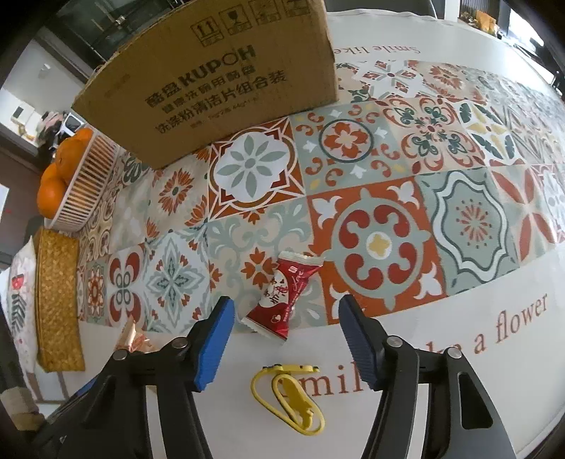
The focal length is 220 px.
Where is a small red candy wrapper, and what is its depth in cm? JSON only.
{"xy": [283, 295], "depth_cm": 13.9}
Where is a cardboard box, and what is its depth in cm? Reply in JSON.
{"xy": [219, 71], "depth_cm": 12.9}
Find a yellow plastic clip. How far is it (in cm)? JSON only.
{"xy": [290, 399], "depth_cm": 12.6}
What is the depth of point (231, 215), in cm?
18.7
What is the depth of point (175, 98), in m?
0.142
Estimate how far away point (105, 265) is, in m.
0.230
